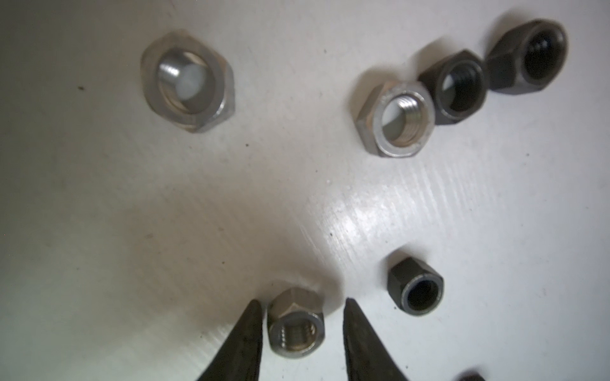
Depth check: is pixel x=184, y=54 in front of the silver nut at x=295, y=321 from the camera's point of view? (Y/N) Y
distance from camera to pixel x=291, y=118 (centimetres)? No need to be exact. 8 centimetres
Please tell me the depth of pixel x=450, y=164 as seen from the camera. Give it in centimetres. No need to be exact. 9 centimetres
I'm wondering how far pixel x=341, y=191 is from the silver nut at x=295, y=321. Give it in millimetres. 56 millimetres
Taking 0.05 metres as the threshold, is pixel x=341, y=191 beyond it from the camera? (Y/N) Y
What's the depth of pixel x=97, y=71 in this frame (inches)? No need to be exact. 3 inches
